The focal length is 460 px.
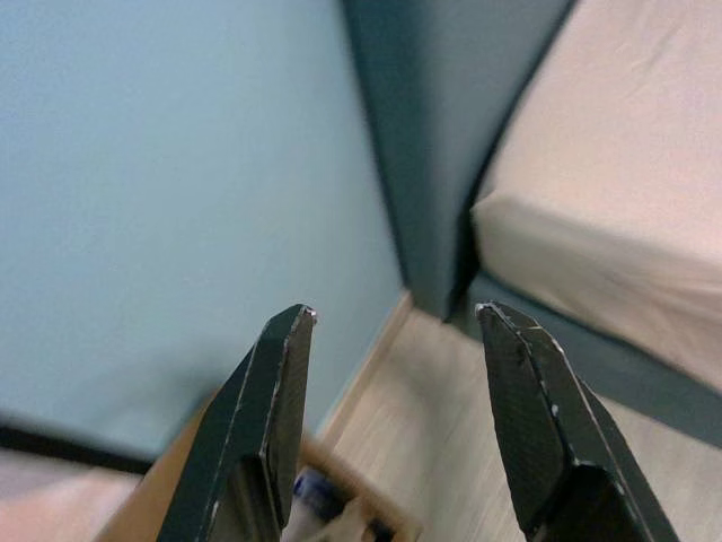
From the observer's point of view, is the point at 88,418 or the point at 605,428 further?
the point at 88,418

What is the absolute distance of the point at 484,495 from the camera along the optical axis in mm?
773

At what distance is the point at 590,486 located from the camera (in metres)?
0.066

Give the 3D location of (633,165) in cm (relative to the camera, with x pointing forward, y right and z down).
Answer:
(51.5, 30.3, -11.8)

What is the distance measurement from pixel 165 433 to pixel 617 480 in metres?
0.478

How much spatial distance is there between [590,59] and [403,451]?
2.253 ft

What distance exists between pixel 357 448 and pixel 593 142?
62.7 cm

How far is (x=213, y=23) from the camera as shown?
0.325 m

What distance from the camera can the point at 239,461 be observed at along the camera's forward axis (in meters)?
0.065

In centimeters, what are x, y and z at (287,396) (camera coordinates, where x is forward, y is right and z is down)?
(8.1, -1.4, 2.2)

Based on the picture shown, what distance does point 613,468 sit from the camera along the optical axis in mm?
64

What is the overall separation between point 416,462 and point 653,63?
70.4 centimetres

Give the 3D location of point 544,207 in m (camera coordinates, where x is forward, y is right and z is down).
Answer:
(0.524, 0.205, -0.072)

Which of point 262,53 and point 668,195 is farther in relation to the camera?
point 668,195

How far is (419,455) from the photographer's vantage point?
2.678 ft

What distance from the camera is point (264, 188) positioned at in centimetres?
43.1

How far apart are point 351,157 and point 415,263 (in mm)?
262

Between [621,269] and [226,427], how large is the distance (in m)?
0.537

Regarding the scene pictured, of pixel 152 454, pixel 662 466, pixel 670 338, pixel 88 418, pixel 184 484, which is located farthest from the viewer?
pixel 662 466

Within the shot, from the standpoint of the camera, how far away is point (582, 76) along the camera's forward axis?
0.612m

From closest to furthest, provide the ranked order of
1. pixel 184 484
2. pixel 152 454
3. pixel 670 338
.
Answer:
pixel 184 484, pixel 152 454, pixel 670 338

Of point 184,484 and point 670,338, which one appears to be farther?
point 670,338

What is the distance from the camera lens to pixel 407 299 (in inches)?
34.52
